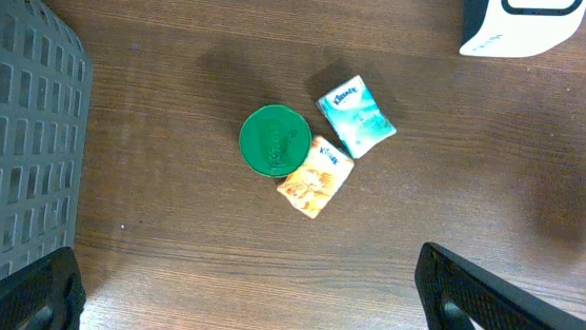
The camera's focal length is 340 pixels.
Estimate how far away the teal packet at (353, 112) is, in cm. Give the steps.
Actual span ≈ 7.2 cm
Opposite edges: (336, 88), (375, 145)
Span in pixels = sqrt((375 - 336)^2 + (145 - 88)^2) = 69 px
Distance from the camera = focal length * actual span / span in pixels = 340 * 7.2 / 69 = 35.5 cm
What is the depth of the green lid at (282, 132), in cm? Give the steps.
Actual span ≈ 6.5 cm
Opposite edges: (249, 166), (300, 115)
Span in pixels = sqrt((300 - 249)^2 + (166 - 115)^2) = 72 px
Distance from the camera = focal length * actual span / span in pixels = 340 * 6.5 / 72 = 30.7 cm
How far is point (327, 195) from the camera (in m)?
0.37
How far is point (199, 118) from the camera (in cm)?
39.6
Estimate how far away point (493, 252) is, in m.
0.38
